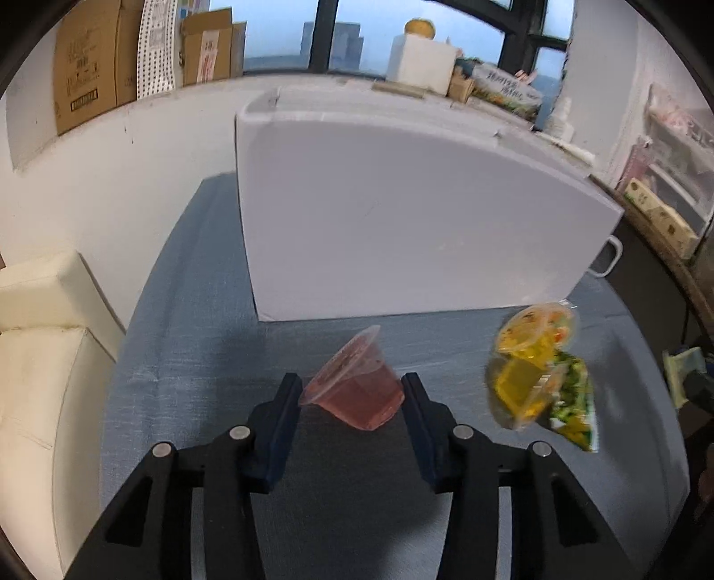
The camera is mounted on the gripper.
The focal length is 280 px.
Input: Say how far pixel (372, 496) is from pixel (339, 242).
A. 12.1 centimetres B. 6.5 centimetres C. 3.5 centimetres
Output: A. 12.1 centimetres
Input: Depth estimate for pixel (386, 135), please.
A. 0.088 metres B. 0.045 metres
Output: A. 0.088 metres
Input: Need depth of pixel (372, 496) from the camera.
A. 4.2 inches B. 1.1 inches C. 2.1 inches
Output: A. 4.2 inches
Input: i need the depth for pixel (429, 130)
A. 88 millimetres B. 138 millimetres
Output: A. 88 millimetres
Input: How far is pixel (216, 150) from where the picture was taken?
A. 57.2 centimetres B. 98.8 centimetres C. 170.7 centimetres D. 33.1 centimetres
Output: D. 33.1 centimetres
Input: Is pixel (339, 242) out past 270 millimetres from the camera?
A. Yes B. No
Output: B. No
